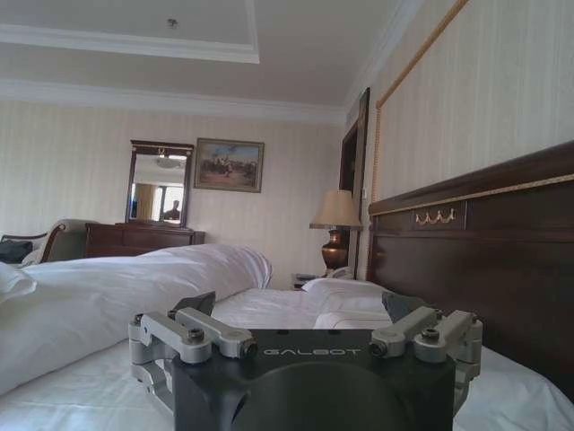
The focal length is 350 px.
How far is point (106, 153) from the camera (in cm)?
419.4
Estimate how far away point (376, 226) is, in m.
2.323
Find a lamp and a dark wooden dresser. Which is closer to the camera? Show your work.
Lamp: at (335, 215), depth ≈ 277.9 cm
Dark wooden dresser: at (122, 238), depth ≈ 367.0 cm
Depths: 277.9 < 367.0
Closer to the camera: lamp
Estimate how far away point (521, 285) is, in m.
0.920
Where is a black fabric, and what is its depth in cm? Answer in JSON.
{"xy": [14, 250], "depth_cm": 359.3}
